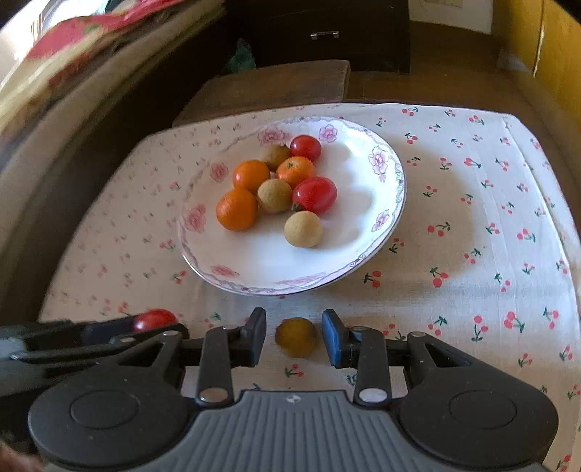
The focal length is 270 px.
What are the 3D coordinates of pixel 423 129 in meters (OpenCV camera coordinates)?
(0.137, -0.130, 0.242)

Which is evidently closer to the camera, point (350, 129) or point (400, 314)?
point (400, 314)

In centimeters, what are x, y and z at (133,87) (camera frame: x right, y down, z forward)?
(-30.9, -31.9, 38.2)

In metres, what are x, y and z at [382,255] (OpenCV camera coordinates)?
(0.064, 0.002, 0.188)

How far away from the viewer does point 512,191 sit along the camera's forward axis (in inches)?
7.12

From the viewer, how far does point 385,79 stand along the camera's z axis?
0.723 metres

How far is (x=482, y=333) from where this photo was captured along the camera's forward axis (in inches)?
5.56

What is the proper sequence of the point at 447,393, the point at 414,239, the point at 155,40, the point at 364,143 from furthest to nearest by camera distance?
the point at 155,40, the point at 364,143, the point at 414,239, the point at 447,393

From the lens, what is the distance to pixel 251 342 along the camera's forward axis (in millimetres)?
97

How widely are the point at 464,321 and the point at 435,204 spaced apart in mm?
97

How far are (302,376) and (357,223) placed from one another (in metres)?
0.115

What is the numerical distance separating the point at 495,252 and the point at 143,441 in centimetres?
22.4

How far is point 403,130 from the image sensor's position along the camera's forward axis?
0.248m

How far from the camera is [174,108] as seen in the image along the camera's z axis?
1.632 feet

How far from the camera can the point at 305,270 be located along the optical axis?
0.609 feet

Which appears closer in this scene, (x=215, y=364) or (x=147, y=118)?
(x=215, y=364)

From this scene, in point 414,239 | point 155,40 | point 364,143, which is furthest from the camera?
point 155,40

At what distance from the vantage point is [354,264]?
15.2cm

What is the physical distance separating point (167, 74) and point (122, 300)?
508 millimetres

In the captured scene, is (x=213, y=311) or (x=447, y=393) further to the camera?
(x=213, y=311)

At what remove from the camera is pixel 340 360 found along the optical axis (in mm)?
96

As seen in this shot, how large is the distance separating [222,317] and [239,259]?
0.046 m

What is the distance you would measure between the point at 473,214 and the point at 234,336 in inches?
7.82
